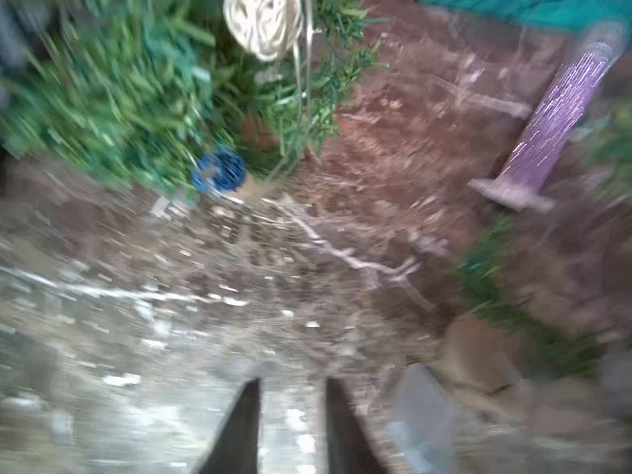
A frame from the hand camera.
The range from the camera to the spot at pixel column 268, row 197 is 318 millimeters.
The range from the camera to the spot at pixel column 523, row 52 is 397 millimeters.
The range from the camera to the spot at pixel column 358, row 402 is 258 millimeters.
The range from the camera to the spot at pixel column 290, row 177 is 327 millimeters.
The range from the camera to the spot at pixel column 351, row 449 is 64 millimeters.
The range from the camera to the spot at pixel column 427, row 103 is 367 millimeters.
